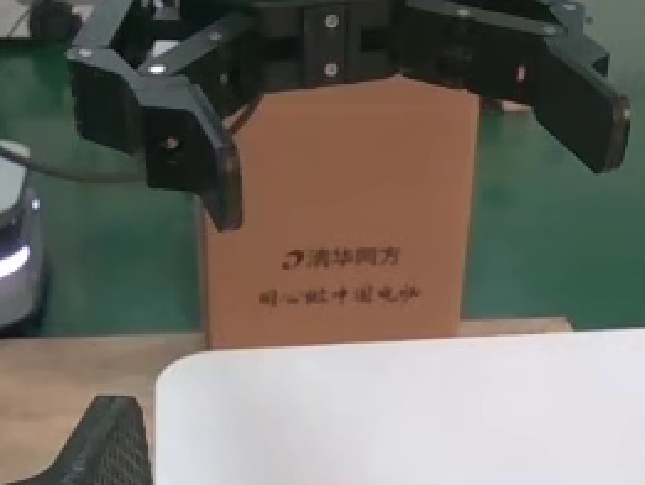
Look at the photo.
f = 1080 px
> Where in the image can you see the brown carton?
(342, 231)
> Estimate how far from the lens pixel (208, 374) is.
86 centimeters
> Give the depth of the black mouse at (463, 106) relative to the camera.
not in frame
